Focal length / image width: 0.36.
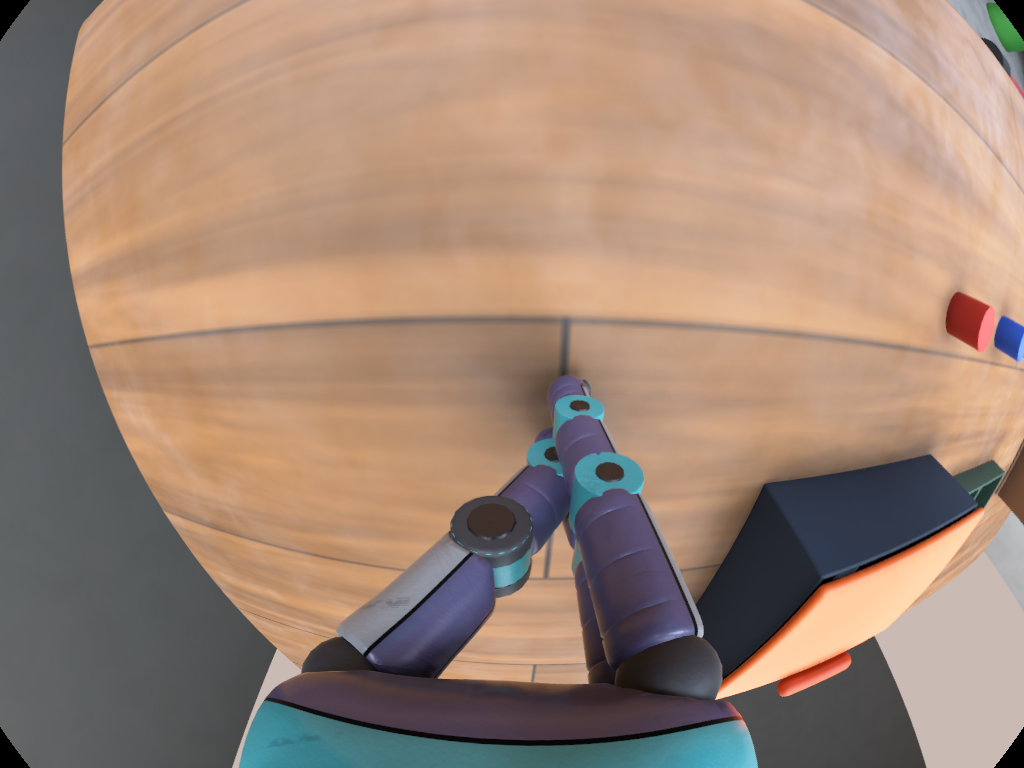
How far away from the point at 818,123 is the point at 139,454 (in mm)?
409

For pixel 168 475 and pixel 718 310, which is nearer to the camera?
pixel 718 310

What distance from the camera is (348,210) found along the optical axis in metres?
0.102

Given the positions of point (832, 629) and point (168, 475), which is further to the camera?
point (168, 475)

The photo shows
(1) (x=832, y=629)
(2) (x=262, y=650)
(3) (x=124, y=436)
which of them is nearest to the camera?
(1) (x=832, y=629)

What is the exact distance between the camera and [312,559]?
0.616 ft

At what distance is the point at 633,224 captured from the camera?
0.102 metres

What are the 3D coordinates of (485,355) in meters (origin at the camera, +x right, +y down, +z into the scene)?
(-0.009, -0.010, 0.124)

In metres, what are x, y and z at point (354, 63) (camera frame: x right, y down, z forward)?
(-0.050, -0.101, 0.079)

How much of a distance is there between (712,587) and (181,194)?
1.106ft

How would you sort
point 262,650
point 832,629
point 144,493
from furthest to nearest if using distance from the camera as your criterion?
point 262,650, point 144,493, point 832,629

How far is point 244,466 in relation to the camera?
0.511 feet

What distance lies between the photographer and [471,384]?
129 millimetres

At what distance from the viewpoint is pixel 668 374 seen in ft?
0.406

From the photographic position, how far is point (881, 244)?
92 millimetres

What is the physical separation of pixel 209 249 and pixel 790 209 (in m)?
0.217

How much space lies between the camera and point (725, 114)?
82mm

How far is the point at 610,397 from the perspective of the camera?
12.9 cm

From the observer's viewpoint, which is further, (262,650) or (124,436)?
(262,650)

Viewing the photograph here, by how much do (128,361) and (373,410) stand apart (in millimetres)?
168

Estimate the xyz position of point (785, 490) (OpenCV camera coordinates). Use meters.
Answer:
(0.131, 0.051, 0.139)

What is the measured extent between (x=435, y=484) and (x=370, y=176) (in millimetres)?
120

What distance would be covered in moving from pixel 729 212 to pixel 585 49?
0.068 meters
